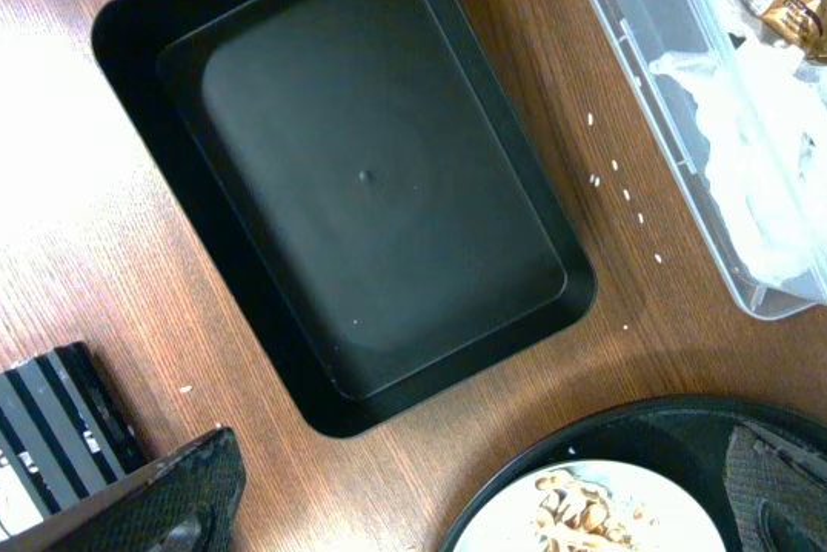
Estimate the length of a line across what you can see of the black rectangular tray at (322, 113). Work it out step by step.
Real span: about 19.5 cm
Edges: (200, 236), (497, 83)
Span in pixels = sqrt((497 - 200)^2 + (236 - 83)^2) = 334 px
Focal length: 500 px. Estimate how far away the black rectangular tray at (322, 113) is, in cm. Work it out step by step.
Distance = focal length * real span / span in pixels = 500 * 19.5 / 334 = 29.2 cm
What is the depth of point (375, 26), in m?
0.305
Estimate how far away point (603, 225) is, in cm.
32.1
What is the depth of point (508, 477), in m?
0.324
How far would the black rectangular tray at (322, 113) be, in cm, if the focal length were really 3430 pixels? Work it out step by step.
Distance = focal length * real span / span in pixels = 3430 * 19.5 / 334 = 200.3 cm
